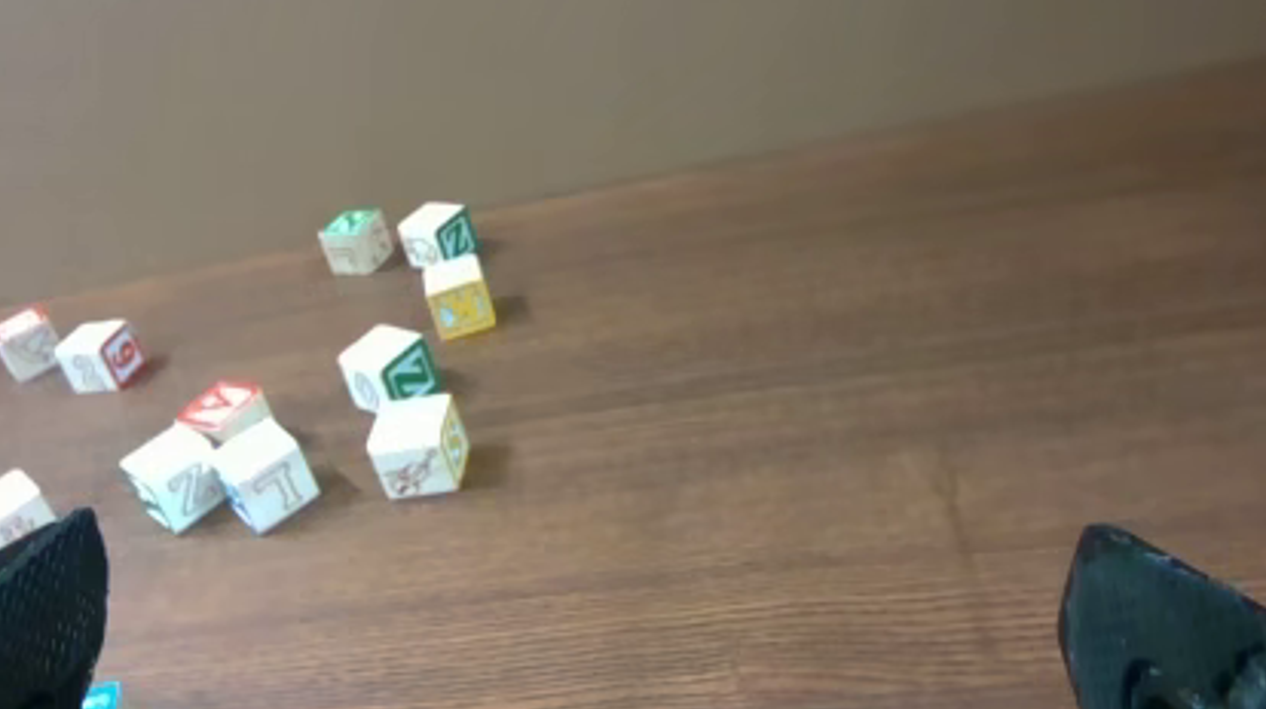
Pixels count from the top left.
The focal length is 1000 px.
depth of the pale-faced cube at (386, 362)
No need to be exact. 45 centimeters
depth of the yellow-faced cube at (454, 276)
No need to be exact. 51 centimeters
depth of the plain cube at (420, 444)
No need to be exact. 39 centimeters
need width of the plain cube at (420, 444)
No need to be exact. 4 centimeters
Distance, the yellow-faced cube at (454, 276) to the plain cube at (420, 444)? No need to be exact. 14 centimeters
